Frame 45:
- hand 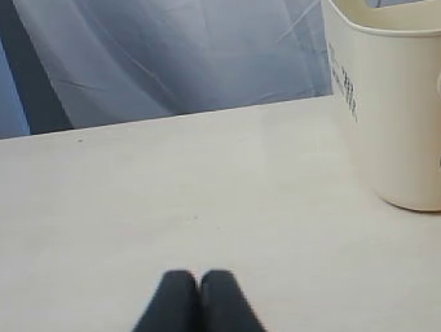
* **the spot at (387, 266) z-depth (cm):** 43.6
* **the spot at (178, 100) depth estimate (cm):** 92.2
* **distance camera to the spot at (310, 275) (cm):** 43.9
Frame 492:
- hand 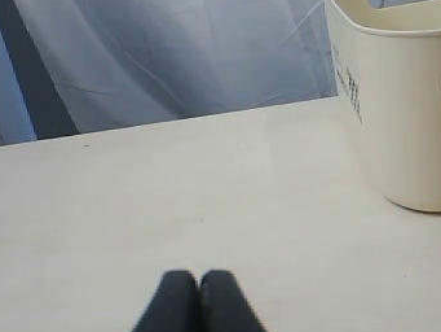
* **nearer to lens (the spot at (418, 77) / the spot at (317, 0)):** spot at (418, 77)
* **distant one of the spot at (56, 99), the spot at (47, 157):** spot at (56, 99)
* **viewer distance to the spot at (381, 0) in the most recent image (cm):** 79.6
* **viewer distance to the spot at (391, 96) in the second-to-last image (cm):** 43.7
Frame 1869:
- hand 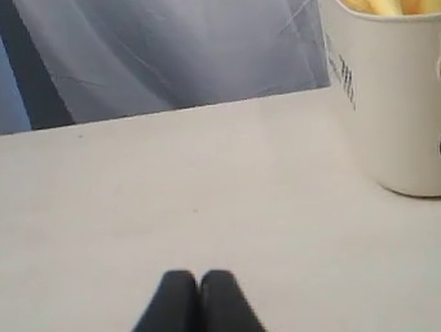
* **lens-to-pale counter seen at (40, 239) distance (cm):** 51.5
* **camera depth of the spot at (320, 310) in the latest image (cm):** 39.8
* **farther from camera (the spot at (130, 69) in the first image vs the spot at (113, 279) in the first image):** spot at (130, 69) in the first image
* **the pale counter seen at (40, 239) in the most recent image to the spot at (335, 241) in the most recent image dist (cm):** 23.5
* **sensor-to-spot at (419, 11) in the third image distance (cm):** 51.2
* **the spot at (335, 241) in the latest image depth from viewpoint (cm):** 45.4
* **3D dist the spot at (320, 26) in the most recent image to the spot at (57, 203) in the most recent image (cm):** 42.9
